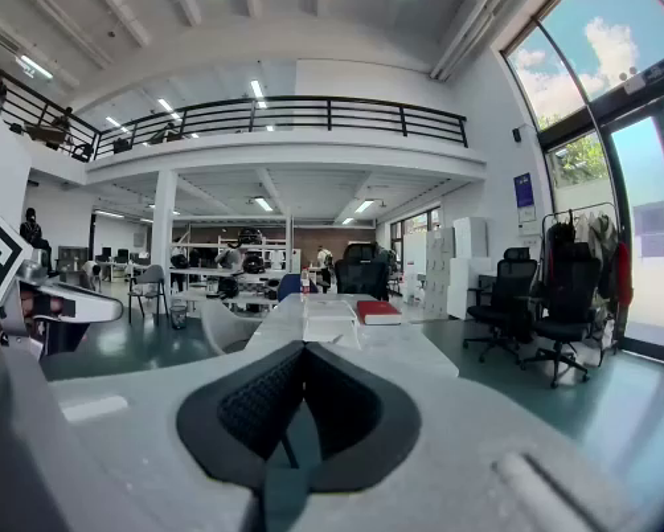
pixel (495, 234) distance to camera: 282 centimeters
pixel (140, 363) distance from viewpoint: 128 centimeters
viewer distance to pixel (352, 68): 272 centimeters
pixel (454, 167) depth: 276 centimeters
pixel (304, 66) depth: 264 centimeters
